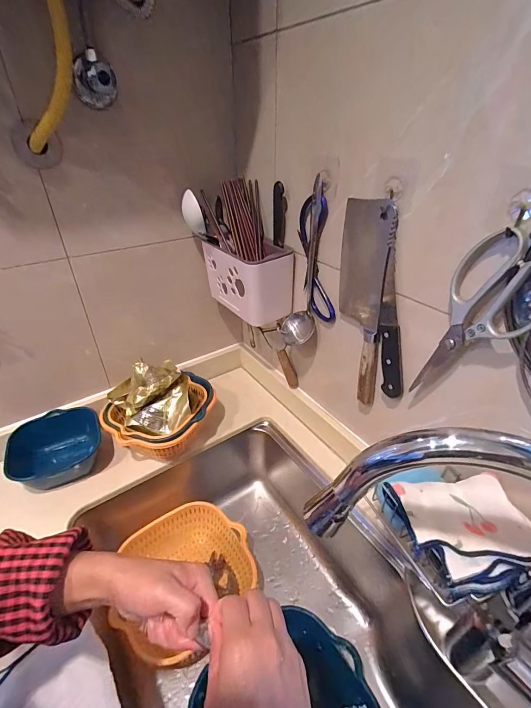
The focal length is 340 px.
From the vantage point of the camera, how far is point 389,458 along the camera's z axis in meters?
0.275

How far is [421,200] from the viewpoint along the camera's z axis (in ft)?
1.298

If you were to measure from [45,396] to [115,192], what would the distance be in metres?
0.418

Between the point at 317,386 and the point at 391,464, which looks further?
the point at 317,386

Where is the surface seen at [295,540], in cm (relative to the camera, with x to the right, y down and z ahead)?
(6.4, 40.1, 72.9)

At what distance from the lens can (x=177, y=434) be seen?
23.60 inches

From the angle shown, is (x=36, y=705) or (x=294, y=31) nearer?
(x=36, y=705)

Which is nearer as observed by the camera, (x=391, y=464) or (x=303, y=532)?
(x=391, y=464)

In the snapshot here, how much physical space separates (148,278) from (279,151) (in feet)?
1.128

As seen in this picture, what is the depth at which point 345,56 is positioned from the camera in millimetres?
459

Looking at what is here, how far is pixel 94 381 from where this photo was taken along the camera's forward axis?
0.720m

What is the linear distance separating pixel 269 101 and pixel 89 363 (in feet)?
1.911

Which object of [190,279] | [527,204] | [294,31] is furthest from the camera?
[190,279]

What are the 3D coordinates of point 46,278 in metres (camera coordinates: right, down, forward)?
(-0.375, -0.129, 0.578)

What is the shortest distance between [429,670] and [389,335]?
0.523 metres

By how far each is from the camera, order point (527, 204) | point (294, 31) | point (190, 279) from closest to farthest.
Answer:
1. point (527, 204)
2. point (294, 31)
3. point (190, 279)

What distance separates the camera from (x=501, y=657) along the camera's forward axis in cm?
36.4

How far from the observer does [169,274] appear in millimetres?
704

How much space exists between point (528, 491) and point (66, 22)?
0.837 m

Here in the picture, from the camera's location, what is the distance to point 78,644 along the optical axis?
42.0 cm

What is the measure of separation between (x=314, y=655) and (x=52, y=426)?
2.047 feet

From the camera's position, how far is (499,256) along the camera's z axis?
345 mm

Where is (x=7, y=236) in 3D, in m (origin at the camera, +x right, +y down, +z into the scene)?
(-0.398, -0.182, 0.522)
